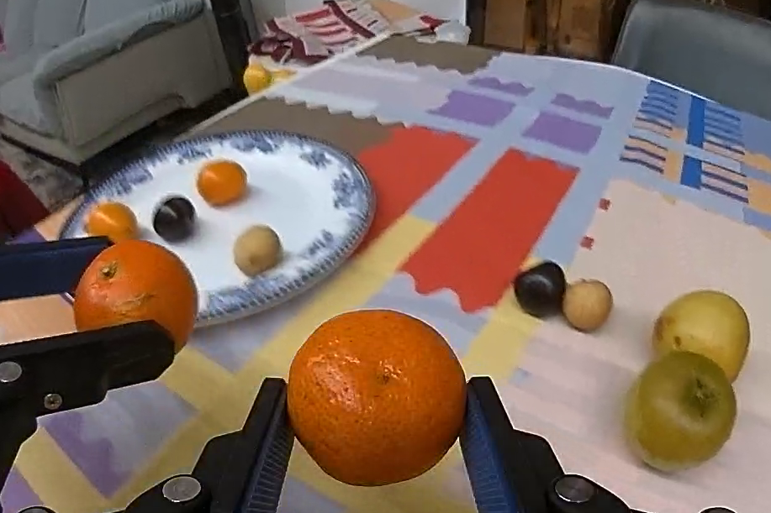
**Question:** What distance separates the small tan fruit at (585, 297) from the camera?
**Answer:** 24.1cm.

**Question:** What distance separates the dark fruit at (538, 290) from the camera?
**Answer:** 25.3cm.

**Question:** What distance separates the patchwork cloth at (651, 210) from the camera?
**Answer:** 33.3cm.

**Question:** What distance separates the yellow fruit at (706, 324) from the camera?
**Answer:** 19.4cm.

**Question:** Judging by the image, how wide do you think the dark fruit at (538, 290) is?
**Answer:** 2.7cm.

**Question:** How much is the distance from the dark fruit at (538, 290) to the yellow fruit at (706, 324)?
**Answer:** 8.8cm.

